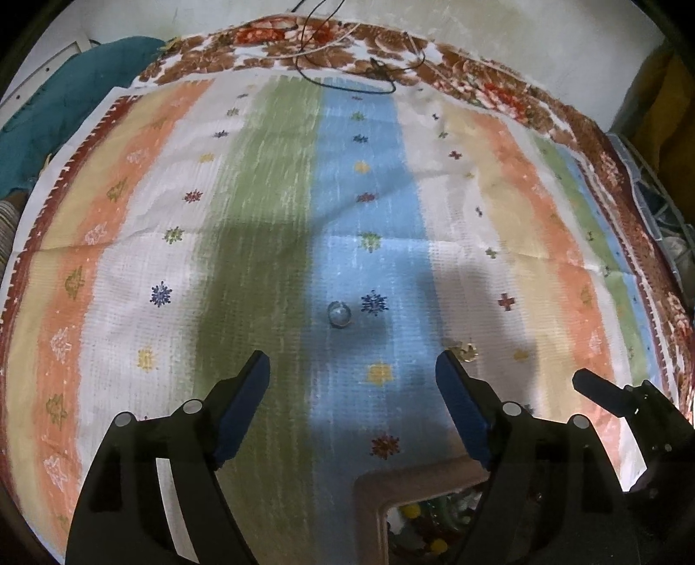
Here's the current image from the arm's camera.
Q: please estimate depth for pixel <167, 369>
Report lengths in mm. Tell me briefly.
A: From the viewpoint of this photo, pixel <167, 369> is 164 mm away.
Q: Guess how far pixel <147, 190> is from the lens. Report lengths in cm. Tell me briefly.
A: Pixel <147, 190> lies at roughly 23.0 cm from the camera.
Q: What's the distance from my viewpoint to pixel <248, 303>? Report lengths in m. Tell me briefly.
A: The camera is separated from pixel <248, 303> by 0.204 m.
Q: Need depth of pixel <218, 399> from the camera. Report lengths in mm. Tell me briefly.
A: Pixel <218, 399> lies at roughly 77 mm from the camera.
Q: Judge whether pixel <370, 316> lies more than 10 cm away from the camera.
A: Yes.
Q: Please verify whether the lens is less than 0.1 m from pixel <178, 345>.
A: No.
